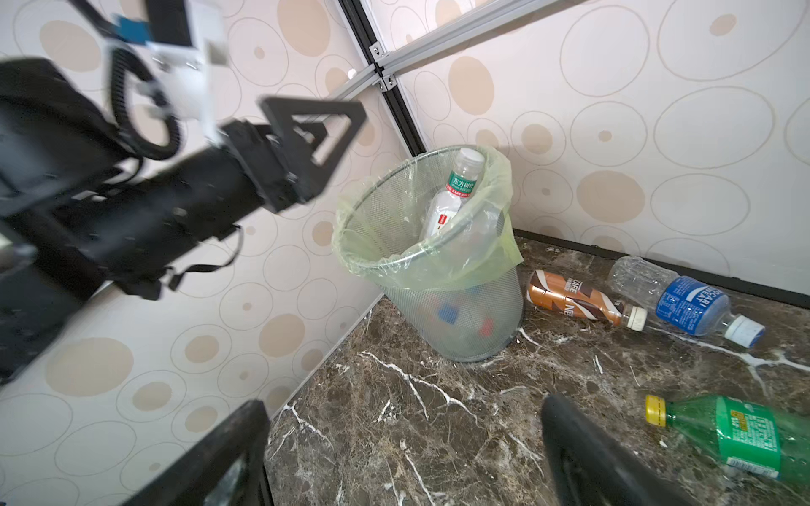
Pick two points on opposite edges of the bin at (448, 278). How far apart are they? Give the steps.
Actual size ~ 24.0 cm
Edge pixels: (347, 268), (516, 247)
Size in pixels = sqrt((516 - 347)**2 + (268 - 247)**2) = 170 px
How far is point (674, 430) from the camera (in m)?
0.338
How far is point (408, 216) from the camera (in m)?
0.564
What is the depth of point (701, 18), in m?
0.295
